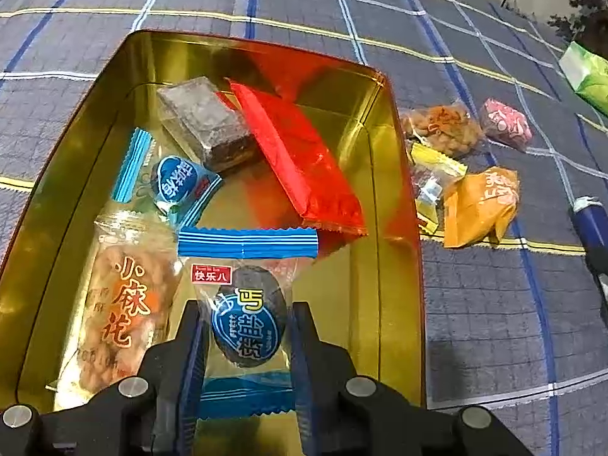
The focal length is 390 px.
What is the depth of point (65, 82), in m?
0.27
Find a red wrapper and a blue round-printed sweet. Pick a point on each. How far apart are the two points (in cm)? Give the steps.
Red wrapper: pixel (298, 154), depth ≈ 20.6 cm
Blue round-printed sweet: pixel (249, 308), depth ≈ 10.7 cm
Gap across the image ≈ 6.4 cm
Depth gap = 20.6 - 10.7 = 9.9 cm
Total distance = √(gap across the image² + depth gap²) = √(6.4² + 9.9²) = 11.8 cm
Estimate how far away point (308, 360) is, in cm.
8.8
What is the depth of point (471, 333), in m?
0.20
